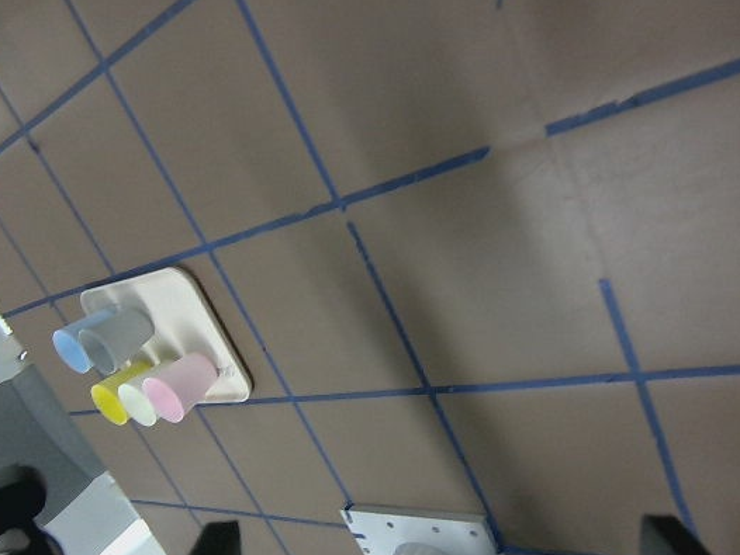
Report the depth value at pixel column 493, row 69. (in centimetres) Answer in JSON.
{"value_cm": 52.5}
Work out how far pixel column 678, row 314 is from the camera's viewpoint. (in centimetres) Answer in JSON.
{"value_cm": 54.0}
Pixel column 563, row 38 is less than 40 centimeters from camera, true? Answer in JSON.
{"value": false}
checking depth order, pixel column 303, row 524 or pixel column 463, row 190 nearer the camera? Answer in JSON.
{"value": "pixel column 463, row 190"}
what is distance of pixel column 238, row 460 to the camera
(in centimetres) Answer in JSON.
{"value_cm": 108.0}
Give me the depth of pixel column 380, row 260. (in centimetres) Answer in JSON.
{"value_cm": 69.1}
